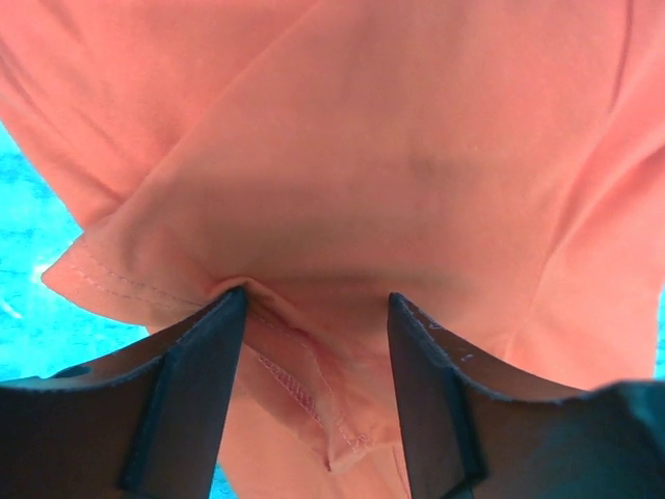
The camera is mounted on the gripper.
what depth is pixel column 225, row 179 at
Round it. Say it as you would aloud.

Thirteen centimetres.

what depth is pixel column 135, row 162 at
Round it. Say it as you would aloud.

Thirteen centimetres.

what depth is pixel column 659, row 248 at
Round it. Say it as you would aloud.

Eighteen centimetres.

